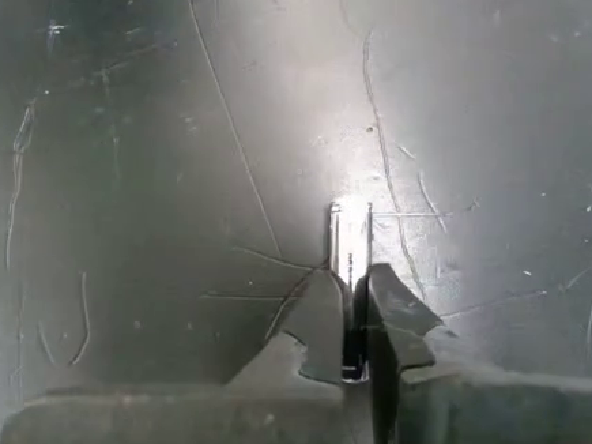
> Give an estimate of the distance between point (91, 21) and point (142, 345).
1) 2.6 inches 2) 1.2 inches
1)
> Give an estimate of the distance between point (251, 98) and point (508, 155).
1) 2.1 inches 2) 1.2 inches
1)
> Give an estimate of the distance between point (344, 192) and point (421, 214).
0.6 inches
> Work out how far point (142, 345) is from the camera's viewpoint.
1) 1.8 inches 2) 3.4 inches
2)
